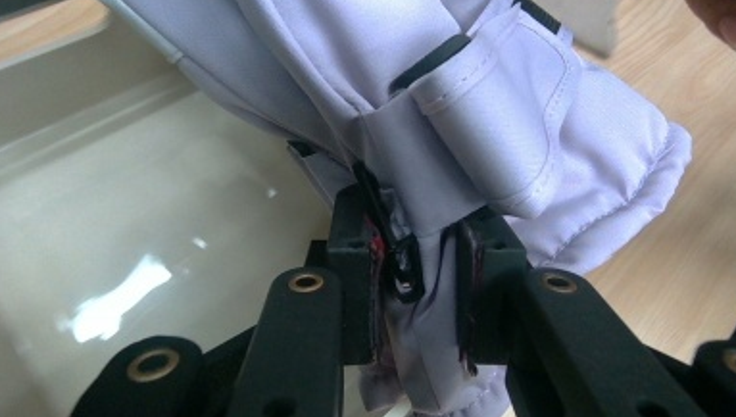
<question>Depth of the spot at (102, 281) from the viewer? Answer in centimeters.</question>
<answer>Somewhere near 22.7 cm.</answer>
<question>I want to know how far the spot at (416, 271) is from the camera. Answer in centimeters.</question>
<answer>The depth is 9.1 cm.</answer>
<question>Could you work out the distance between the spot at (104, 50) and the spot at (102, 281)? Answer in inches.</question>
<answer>~5.2 in</answer>
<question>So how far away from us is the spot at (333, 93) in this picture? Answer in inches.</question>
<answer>It's 3.3 in away.</answer>
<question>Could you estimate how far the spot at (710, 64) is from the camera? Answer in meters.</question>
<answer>Maybe 0.393 m.</answer>
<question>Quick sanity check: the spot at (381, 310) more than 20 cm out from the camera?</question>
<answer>no</answer>
